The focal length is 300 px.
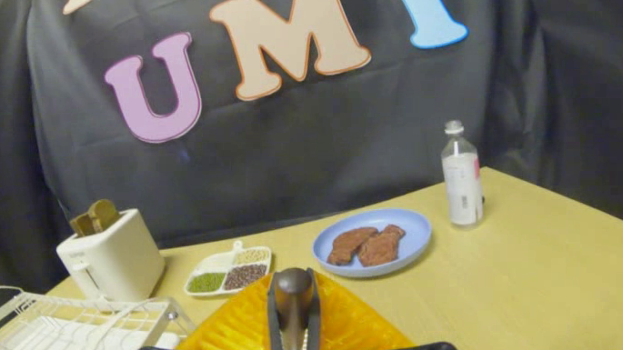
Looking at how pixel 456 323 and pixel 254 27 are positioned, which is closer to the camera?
pixel 456 323

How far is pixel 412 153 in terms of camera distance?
0.726 meters

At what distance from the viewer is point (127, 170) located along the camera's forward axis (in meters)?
0.768

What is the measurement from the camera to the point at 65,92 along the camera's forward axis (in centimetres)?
69.5

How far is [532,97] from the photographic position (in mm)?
633

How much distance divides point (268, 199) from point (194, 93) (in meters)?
0.386

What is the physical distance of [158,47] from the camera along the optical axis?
688 millimetres

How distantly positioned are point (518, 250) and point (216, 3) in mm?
929

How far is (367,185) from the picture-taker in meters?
0.758

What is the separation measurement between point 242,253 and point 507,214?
1.700ft

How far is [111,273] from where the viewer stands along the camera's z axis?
385mm

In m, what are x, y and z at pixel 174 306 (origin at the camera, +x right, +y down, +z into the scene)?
(-0.170, 0.194, 0.313)

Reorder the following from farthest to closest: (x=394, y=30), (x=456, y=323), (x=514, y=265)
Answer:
(x=394, y=30) > (x=514, y=265) > (x=456, y=323)

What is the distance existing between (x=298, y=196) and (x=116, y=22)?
2.758 feet

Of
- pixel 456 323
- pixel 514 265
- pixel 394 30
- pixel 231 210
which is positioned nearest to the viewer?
pixel 456 323

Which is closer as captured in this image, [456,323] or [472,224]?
[456,323]

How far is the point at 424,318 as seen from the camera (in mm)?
296

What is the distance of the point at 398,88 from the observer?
698 millimetres

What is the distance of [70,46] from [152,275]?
0.896 m

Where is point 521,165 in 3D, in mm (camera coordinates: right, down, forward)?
(587, -20, 680)

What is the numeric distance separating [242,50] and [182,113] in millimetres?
251

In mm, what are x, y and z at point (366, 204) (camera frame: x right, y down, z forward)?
(144, 89, 774)

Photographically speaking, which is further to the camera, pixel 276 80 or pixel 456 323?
pixel 276 80
